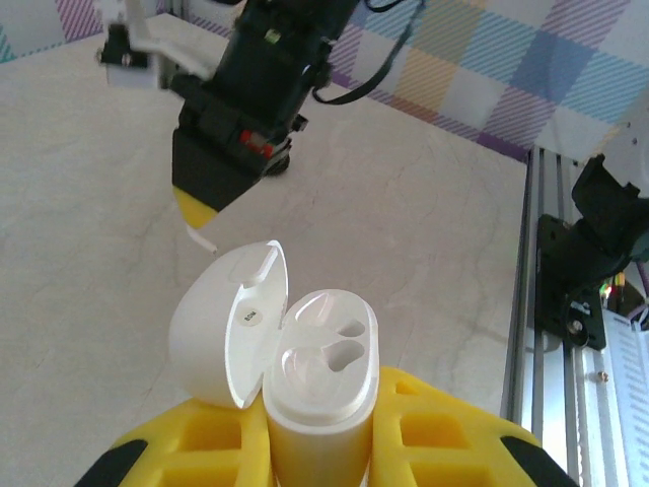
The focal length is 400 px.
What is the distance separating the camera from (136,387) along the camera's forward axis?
11.26 inches

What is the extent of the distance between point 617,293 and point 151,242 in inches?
20.83

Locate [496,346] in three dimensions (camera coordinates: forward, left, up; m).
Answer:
(0.380, -0.171, -0.098)

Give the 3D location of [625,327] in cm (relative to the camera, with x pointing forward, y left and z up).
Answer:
(43.6, -33.9, -9.1)

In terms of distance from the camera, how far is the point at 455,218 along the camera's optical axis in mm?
503

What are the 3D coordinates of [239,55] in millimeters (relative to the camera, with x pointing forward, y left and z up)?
(225, 45, 108)

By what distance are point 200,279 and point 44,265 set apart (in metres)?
0.337

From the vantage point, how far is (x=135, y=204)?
0.406 meters

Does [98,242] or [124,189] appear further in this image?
[124,189]

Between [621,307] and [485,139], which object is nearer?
[621,307]

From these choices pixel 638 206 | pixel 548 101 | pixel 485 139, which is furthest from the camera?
pixel 485 139

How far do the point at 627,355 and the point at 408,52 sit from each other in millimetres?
555

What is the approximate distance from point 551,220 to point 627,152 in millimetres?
194

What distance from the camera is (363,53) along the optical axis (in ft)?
2.365

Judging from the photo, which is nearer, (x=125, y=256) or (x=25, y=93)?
(x=125, y=256)

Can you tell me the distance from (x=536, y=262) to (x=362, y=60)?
476 mm

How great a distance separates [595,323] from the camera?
41.8 centimetres

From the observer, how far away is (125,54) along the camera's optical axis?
9.18 inches

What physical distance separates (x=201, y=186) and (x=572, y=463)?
1.171ft

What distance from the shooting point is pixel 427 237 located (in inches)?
18.35

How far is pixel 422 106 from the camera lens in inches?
28.95

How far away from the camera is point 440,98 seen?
2.346 ft

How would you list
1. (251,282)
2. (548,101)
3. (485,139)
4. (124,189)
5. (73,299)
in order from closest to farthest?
(251,282) → (73,299) → (124,189) → (548,101) → (485,139)
